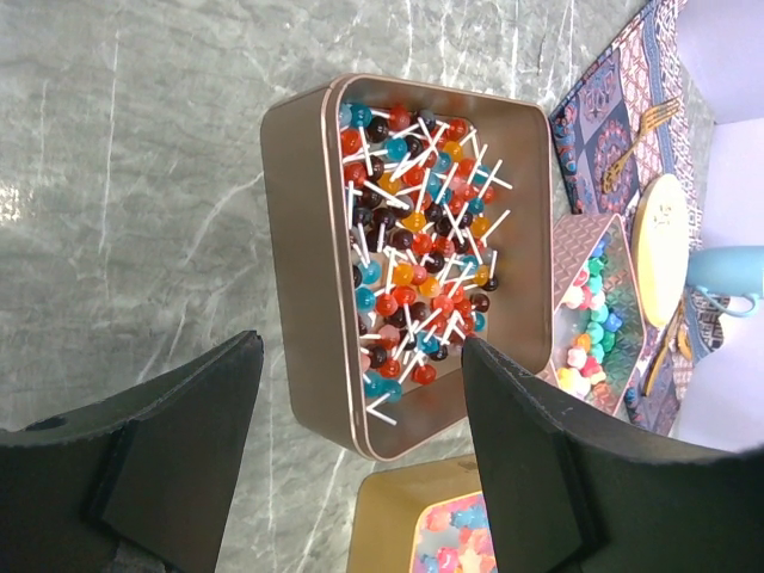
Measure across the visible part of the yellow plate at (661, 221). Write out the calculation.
True span: about 20.3 cm
Edge pixels: (660, 177), (660, 326)
Span in the image = 326 - 177 = 149 px
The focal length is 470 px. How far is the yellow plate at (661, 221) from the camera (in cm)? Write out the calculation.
Depth = focal length * true span / span in the image = 470 * 20.3 / 149 = 64.0 cm
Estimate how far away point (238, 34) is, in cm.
22.1
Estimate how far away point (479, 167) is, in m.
0.34
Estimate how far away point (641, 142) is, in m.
0.58
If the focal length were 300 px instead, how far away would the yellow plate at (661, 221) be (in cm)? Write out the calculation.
Depth = focal length * true span / span in the image = 300 * 20.3 / 149 = 40.9 cm
